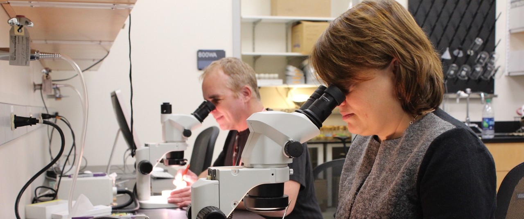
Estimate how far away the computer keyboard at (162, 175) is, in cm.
239.5
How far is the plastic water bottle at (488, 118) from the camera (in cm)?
375.8
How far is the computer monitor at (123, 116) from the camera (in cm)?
192.6
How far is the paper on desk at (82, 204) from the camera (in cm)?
130.6
